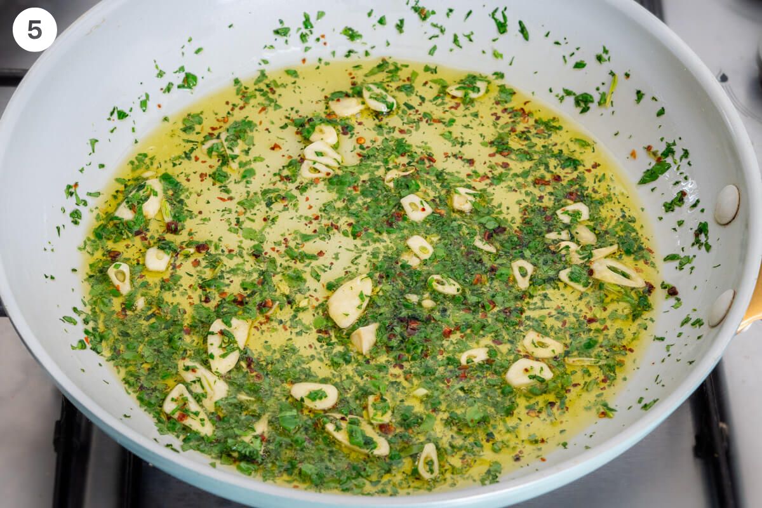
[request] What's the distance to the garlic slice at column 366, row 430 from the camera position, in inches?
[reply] 17 inches
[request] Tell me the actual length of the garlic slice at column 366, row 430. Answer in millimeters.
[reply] 25 millimeters
